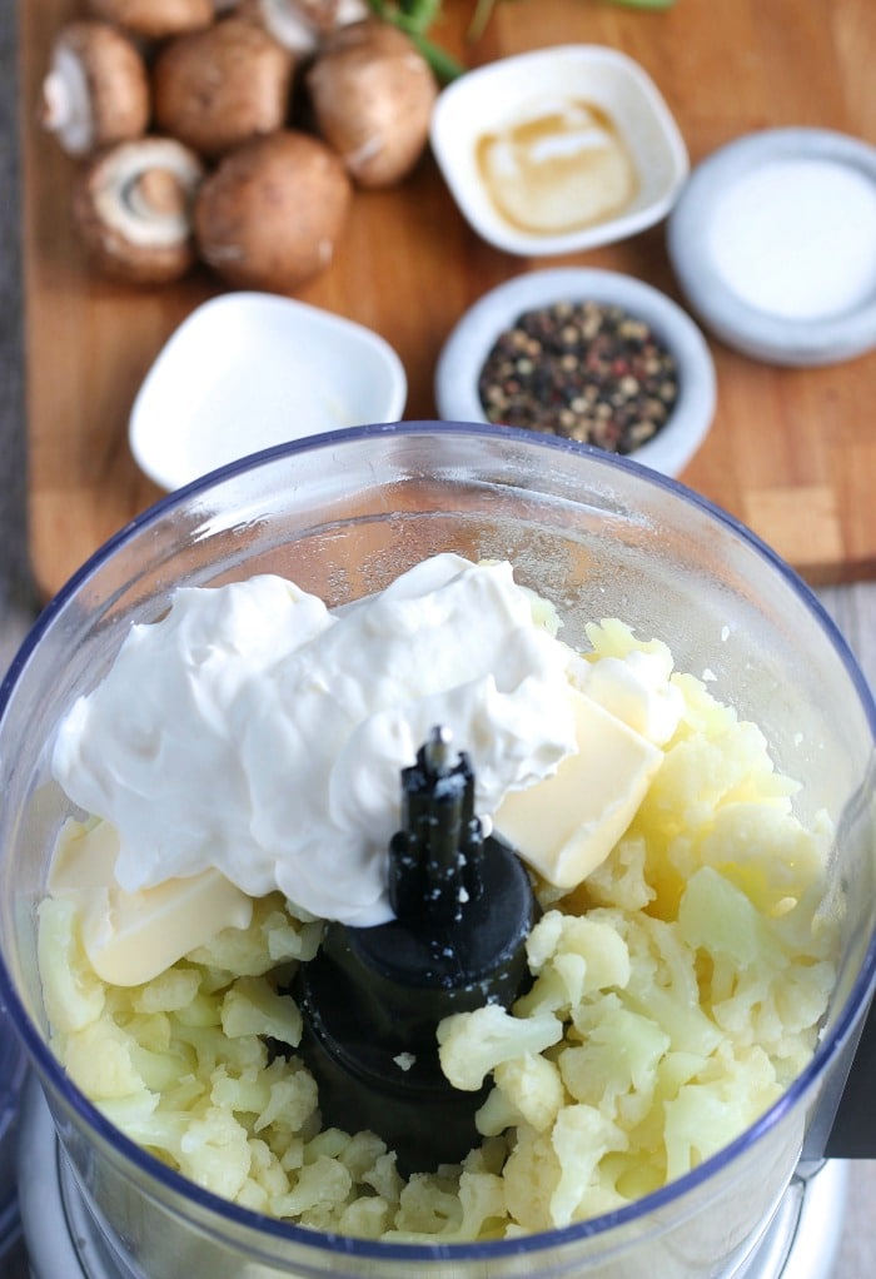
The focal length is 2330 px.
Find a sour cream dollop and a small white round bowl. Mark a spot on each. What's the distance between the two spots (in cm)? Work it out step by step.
Sour cream dollop: at (309, 727), depth ≈ 40.6 cm
Small white round bowl: at (598, 290), depth ≈ 70.5 cm
Difference in the image plane ≈ 14.0 cm
Depth difference = 70.5 − 40.6 = 29.9 cm
Distance = √(difference in the image plane² + depth difference²) = √(14.0² + 29.9²) = 33.0 cm
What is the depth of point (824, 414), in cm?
69.3
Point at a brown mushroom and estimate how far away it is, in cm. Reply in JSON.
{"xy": [372, 100], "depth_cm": 71.3}
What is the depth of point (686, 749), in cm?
43.5
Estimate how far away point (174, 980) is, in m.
0.44
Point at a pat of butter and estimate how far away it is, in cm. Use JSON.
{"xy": [142, 914], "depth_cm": 42.5}
